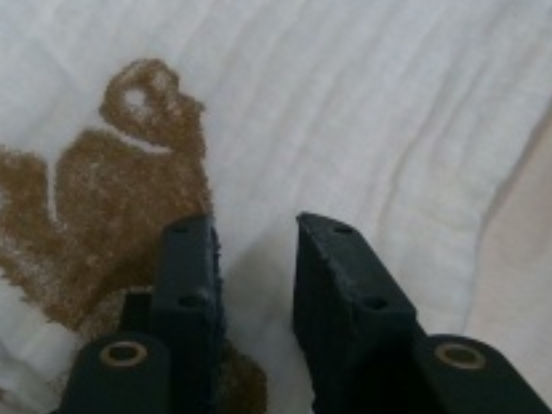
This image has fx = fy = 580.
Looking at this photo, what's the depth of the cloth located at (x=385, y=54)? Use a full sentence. The distance between the lens and the cloth located at (x=385, y=54) is 14.7 centimeters.
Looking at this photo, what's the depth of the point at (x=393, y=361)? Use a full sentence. The distance between the lens and the point at (x=393, y=361) is 7.5 centimeters.
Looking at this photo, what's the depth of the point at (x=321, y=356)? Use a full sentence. The distance between the lens and the point at (x=321, y=356) is 8.5 centimeters.
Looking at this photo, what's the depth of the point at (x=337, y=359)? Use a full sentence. The distance between the lens and the point at (x=337, y=359) is 7.8 centimeters.
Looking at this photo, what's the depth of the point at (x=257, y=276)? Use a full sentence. The distance between the lens and the point at (x=257, y=276) is 11.4 centimeters.
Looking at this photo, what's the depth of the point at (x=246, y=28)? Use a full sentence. The distance between the lens and the point at (x=246, y=28) is 14.2 centimeters.
